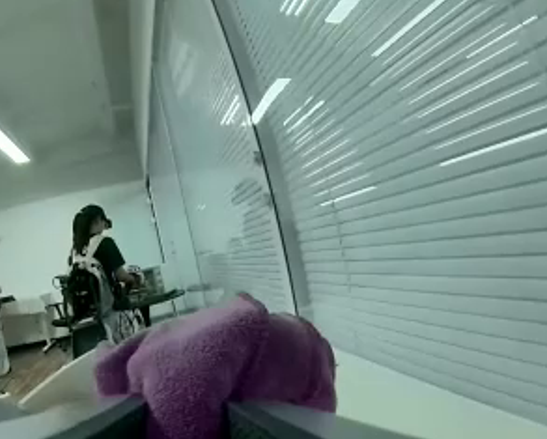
[INFO] greater camera distance (the spot at (370, 395), the cloth at (215, 374)): the spot at (370, 395)
[INFO] further back: the spot at (6, 219) or the spot at (70, 34): the spot at (6, 219)
[INFO] the spot at (47, 77) distance from lens: 2.5 m
[INFO] depth of the spot at (297, 368): 0.1 m
[INFO] farther object (the spot at (17, 73) | the spot at (342, 314)): the spot at (17, 73)
